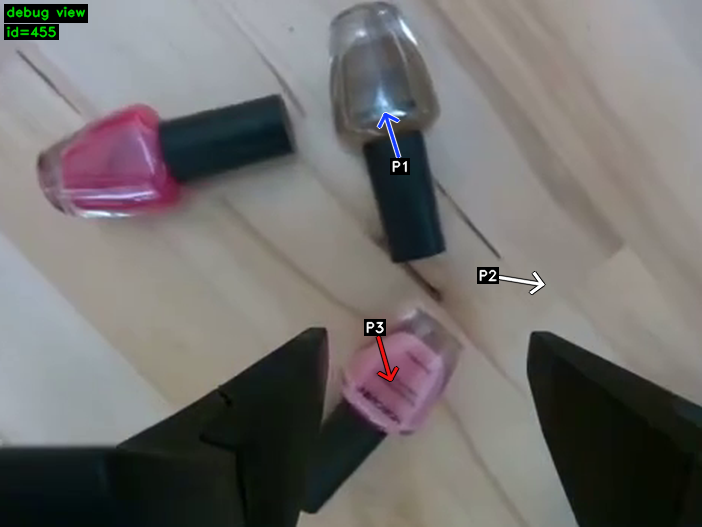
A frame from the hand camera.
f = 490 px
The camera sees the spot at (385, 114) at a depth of 4.9 in.
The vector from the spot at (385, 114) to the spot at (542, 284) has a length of 2.7 in.
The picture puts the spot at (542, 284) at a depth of 5.6 in.
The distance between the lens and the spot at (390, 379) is 5.4 in.
